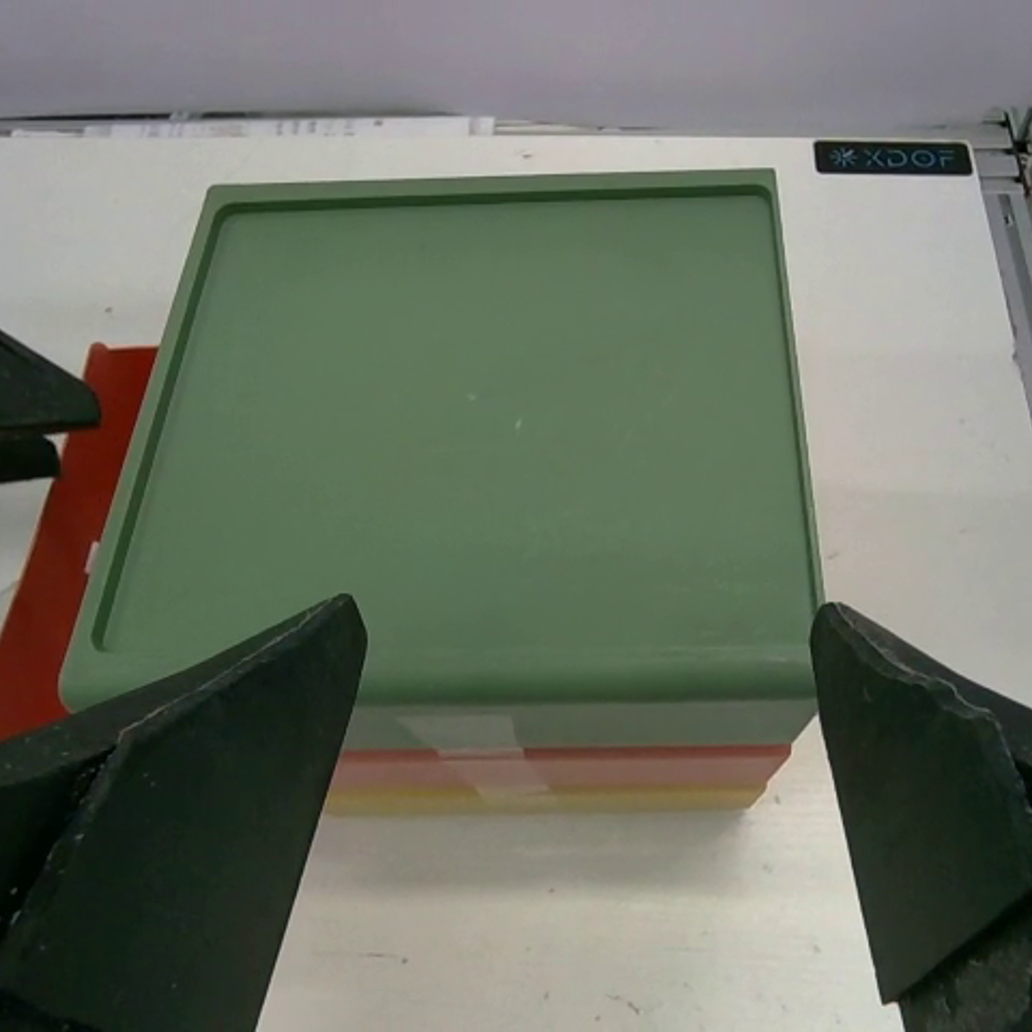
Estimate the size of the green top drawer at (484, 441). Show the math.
Physical size ≈ 19.5 cm
Endpoints: (131, 449), (801, 434)
Size in pixels = sqrt((801 - 131)^2 + (449 - 434)^2) = 670 px
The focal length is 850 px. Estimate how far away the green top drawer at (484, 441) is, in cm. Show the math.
Depth = focal length * physical size / size in pixels = 850 * 19.5 / 670 = 24.7 cm
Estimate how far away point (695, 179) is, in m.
0.29
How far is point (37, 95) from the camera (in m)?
0.66
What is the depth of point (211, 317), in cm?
27.0
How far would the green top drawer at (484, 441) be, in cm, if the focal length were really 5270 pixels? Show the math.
Depth = focal length * physical size / size in pixels = 5270 * 19.5 / 670 = 153.4 cm
